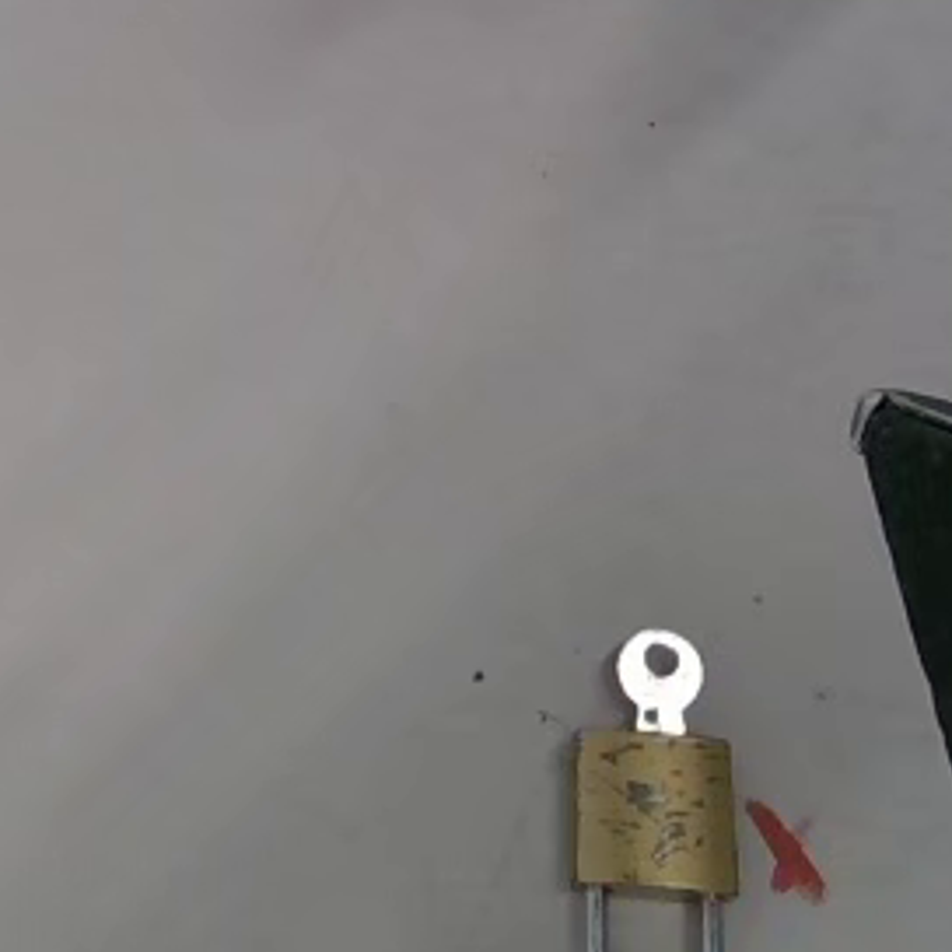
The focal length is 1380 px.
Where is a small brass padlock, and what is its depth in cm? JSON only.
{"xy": [652, 792], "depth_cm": 19.0}
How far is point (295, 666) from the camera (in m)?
0.214
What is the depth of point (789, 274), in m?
0.245
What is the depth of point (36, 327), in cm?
25.4
